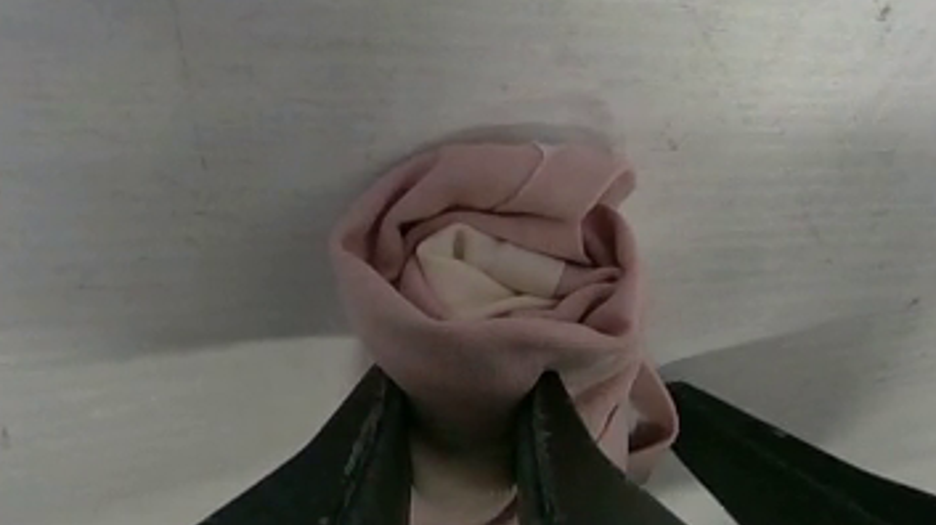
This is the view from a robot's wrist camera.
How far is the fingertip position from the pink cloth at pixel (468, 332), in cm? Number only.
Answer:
2.2
